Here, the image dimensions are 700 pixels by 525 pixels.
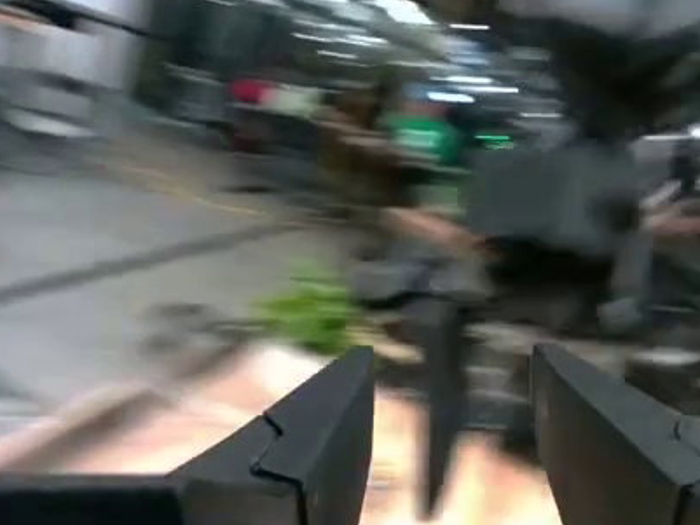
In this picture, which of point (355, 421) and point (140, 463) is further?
point (140, 463)

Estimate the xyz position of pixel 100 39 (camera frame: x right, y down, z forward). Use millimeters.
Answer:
(-1895, -1709, 4540)

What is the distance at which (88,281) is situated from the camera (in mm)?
2883

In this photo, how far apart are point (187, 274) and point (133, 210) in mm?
987

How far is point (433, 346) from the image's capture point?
232 millimetres

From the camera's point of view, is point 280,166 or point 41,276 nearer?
point 41,276

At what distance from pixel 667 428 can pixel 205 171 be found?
18.292ft

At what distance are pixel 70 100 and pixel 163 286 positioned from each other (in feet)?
7.208

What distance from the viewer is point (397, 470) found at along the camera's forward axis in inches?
23.31

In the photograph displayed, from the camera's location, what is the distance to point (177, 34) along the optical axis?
5233mm

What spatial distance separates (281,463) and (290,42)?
5348mm

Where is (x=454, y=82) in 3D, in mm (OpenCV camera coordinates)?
(871, -1481, 4623)

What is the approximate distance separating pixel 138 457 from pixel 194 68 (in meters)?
5.265

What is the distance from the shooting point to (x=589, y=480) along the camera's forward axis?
0.251 feet

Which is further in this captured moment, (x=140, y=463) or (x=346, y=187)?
(x=346, y=187)

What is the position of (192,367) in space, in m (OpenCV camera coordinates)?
(-0.162, 0.110, 0.607)

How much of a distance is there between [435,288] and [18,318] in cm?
257.3

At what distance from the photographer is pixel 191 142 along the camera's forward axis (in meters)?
5.515

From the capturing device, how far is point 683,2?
192 millimetres

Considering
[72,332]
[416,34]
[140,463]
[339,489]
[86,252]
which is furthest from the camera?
[416,34]

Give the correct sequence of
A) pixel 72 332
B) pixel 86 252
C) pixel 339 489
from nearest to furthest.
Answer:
pixel 339 489, pixel 72 332, pixel 86 252

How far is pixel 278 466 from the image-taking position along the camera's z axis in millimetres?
62

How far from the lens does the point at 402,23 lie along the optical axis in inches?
185.42
